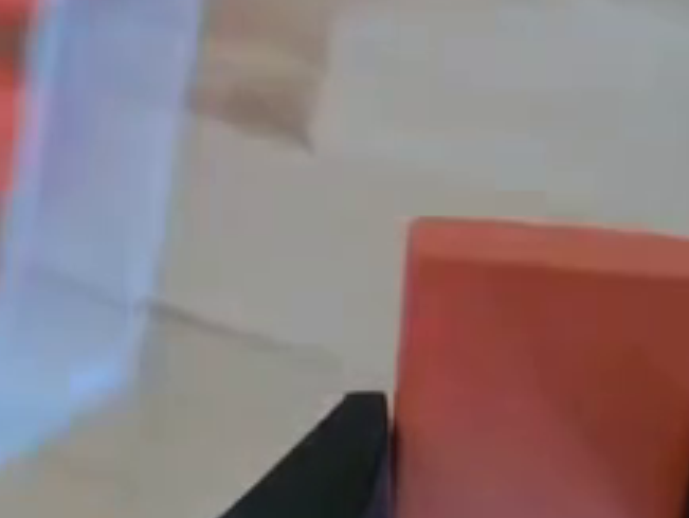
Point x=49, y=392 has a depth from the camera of 25.7cm.
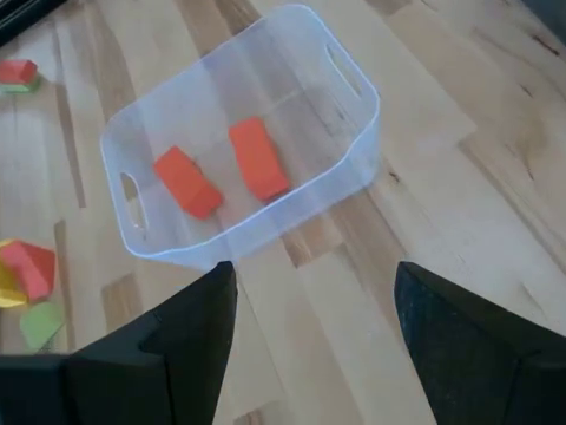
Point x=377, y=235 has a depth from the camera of 28.8cm.
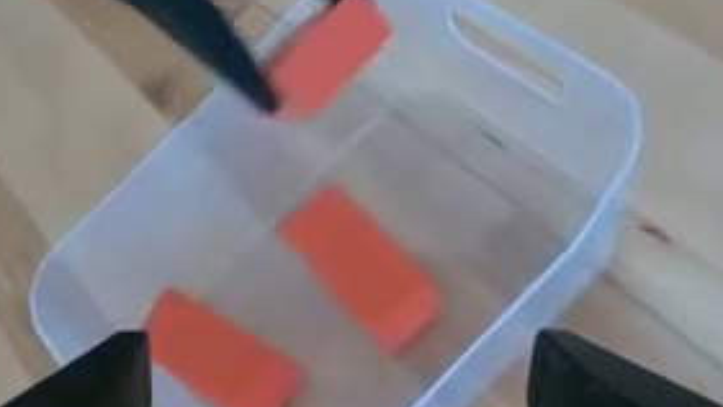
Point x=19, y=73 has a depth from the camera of 47.9cm.
